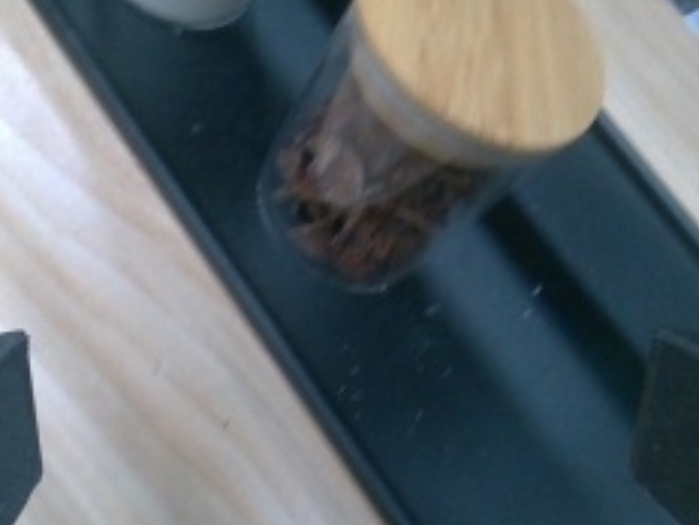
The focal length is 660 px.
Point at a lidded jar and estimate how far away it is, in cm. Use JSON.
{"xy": [435, 119], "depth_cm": 14.3}
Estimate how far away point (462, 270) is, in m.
0.237
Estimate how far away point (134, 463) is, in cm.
19.1
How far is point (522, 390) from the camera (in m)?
0.226
